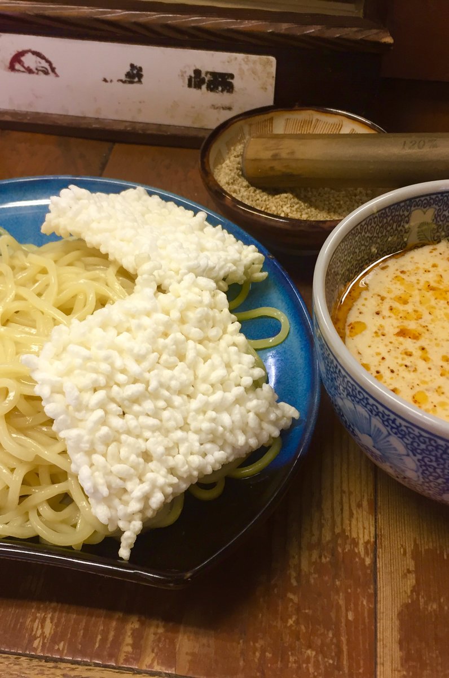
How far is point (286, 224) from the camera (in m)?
0.364
